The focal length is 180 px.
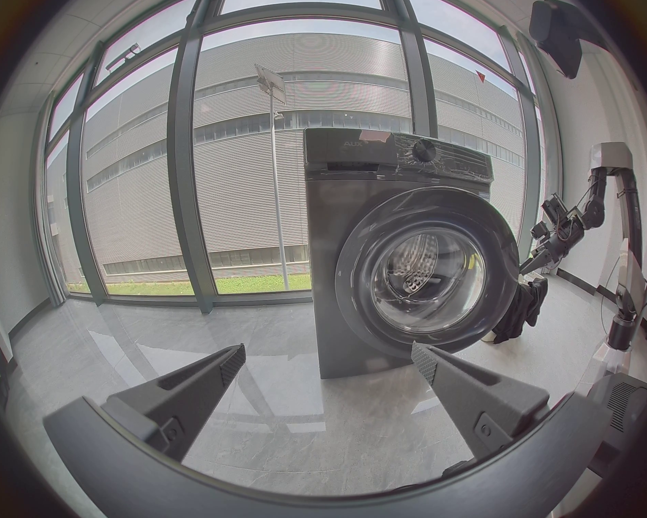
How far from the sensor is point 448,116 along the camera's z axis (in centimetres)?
84.0

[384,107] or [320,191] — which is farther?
[384,107]

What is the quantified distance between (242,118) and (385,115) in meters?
0.860

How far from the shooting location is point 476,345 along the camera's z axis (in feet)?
2.197

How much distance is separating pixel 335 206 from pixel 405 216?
0.570 ft

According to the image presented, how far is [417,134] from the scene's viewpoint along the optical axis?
2.910 ft

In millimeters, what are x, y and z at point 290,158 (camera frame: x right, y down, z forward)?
(-191, -578, 929)

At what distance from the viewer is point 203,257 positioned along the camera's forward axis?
40.96 inches

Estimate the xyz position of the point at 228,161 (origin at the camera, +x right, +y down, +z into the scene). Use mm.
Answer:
(-566, -583, 901)

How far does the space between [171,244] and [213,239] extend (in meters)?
0.362

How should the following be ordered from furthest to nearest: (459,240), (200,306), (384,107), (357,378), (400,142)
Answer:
(200,306) > (384,107) > (357,378) > (459,240) > (400,142)

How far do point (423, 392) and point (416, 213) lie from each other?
25.75 inches

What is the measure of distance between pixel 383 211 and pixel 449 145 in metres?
0.287

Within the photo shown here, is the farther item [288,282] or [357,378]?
[288,282]

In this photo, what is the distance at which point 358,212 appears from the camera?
1.341 ft

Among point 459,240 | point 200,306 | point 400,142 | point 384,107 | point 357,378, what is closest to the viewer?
point 400,142

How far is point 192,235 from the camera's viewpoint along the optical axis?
0.927 m

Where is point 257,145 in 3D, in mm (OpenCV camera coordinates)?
(-386, -657, 888)

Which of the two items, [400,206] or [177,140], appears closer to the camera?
[400,206]

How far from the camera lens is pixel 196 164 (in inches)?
34.57

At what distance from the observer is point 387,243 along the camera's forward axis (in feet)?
1.411

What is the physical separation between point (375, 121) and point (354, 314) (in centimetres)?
108.7

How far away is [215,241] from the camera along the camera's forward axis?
105.7 cm
